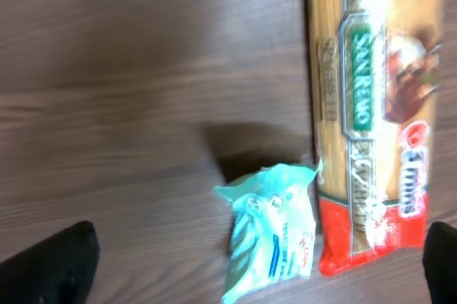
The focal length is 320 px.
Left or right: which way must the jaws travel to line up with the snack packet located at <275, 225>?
right

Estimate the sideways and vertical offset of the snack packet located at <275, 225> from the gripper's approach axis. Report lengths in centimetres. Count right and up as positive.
[1.4, -8.2]

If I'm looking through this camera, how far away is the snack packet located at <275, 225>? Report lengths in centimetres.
21.6

